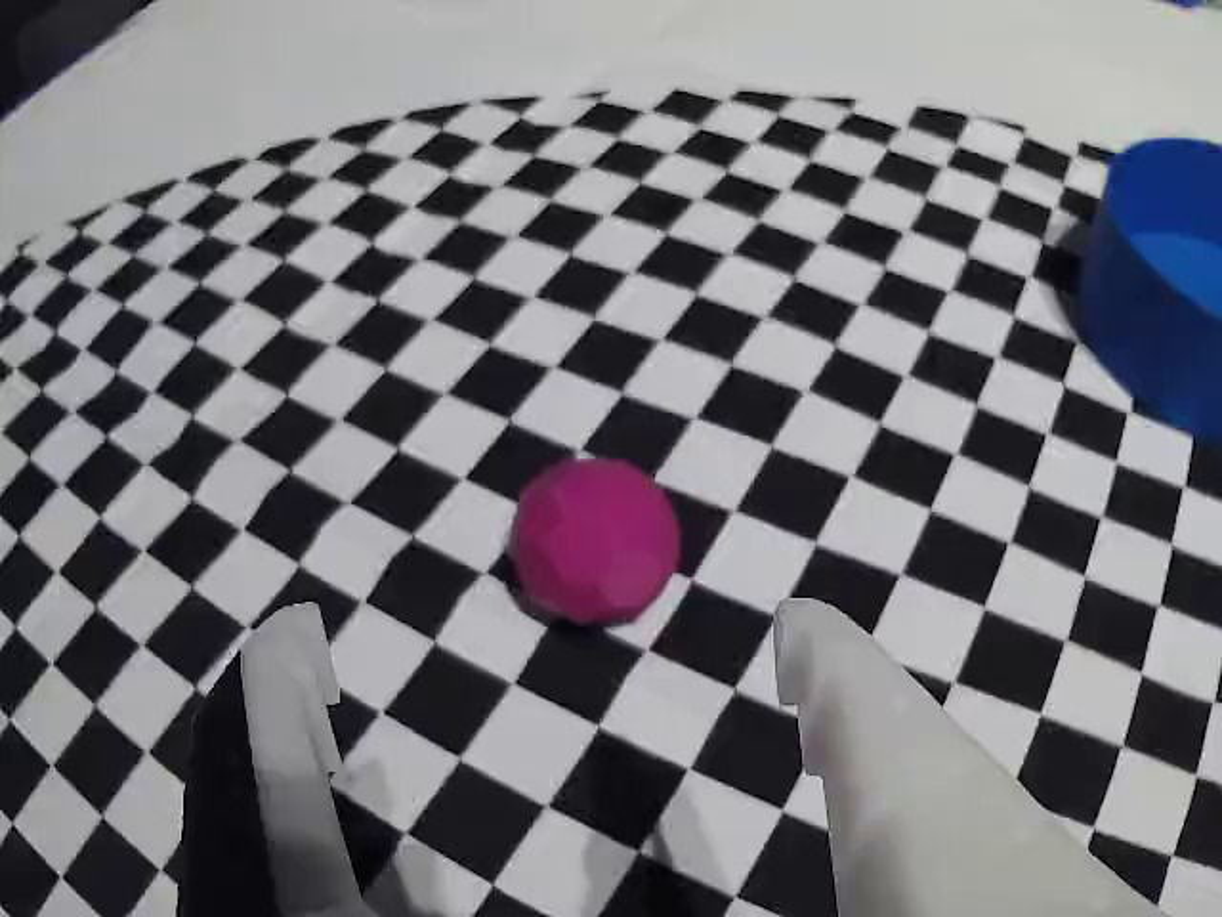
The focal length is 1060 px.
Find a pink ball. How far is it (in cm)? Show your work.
Position in the image: (596, 539)
Edges: (510, 541), (680, 541)
Apparent size = 680 - 510 = 170 px
Physical size ≈ 3.4 cm
Distance = focal length · physical size / apparent size = 1060 · 3.4 / 170 = 21.2 cm
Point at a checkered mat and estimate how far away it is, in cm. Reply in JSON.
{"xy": [764, 287], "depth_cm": 28.7}
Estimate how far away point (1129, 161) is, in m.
0.280
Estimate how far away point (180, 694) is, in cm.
20.3
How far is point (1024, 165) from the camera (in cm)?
33.5
